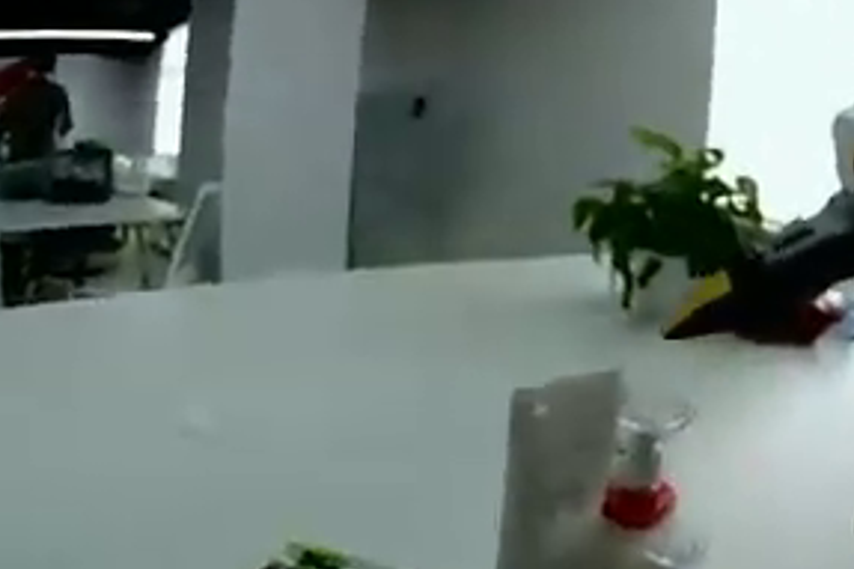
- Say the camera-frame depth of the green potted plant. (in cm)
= 105.5
